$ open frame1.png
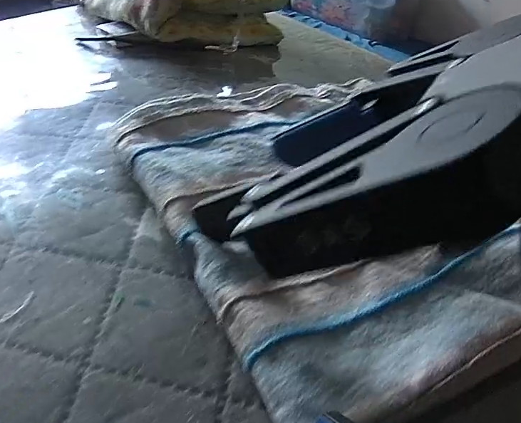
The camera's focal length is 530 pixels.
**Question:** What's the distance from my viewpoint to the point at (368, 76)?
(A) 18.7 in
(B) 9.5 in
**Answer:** (A) 18.7 in

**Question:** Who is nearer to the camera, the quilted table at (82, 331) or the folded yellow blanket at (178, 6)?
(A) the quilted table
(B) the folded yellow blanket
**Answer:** (A) the quilted table

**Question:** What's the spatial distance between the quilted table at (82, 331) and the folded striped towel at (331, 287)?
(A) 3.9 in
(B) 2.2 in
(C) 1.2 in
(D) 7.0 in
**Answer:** (A) 3.9 in

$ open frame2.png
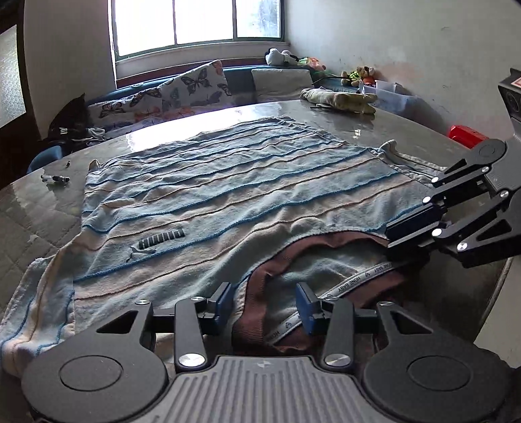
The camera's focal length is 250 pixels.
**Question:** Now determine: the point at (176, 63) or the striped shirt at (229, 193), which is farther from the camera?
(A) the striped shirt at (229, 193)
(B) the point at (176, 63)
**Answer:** (B) the point at (176, 63)

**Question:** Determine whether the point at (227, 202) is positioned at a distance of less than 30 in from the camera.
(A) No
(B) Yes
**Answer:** (B) Yes

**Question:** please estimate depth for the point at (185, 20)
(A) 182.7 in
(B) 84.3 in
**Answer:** (B) 84.3 in

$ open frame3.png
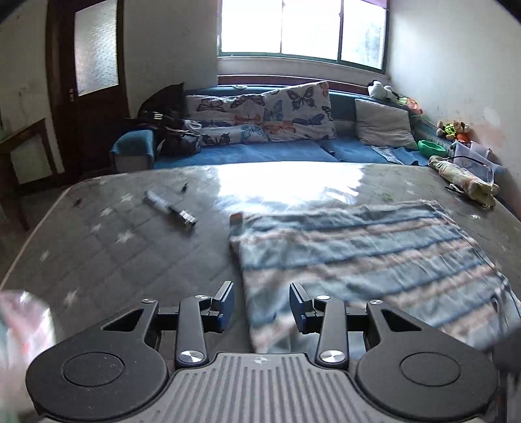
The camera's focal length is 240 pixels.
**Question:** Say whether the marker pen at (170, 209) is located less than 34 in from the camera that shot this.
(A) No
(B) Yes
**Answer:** (B) Yes

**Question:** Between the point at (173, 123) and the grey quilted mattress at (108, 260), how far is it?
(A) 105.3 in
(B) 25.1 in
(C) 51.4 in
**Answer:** (C) 51.4 in

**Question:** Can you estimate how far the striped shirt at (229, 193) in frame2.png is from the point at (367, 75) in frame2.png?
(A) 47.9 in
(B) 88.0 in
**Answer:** (B) 88.0 in

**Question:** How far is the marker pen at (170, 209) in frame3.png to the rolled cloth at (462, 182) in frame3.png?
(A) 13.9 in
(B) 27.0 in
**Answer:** (B) 27.0 in

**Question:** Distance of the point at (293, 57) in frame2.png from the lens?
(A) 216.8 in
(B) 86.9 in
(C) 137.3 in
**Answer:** (B) 86.9 in

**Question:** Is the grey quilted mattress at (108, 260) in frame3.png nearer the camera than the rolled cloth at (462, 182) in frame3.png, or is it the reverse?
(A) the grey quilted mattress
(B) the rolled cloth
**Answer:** (A) the grey quilted mattress

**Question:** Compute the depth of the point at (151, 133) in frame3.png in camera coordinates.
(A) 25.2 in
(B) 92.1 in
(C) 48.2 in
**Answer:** (C) 48.2 in

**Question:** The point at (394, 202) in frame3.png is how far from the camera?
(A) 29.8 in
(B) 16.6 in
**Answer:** (B) 16.6 in

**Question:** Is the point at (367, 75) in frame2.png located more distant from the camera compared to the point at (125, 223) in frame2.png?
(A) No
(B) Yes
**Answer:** (B) Yes

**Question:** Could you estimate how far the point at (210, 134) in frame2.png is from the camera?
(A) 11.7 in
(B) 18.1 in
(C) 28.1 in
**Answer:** (B) 18.1 in

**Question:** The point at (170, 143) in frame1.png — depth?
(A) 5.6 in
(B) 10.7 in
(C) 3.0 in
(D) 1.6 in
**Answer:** (B) 10.7 in

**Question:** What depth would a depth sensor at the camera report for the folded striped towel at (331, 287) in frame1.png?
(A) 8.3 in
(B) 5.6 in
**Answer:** (A) 8.3 in

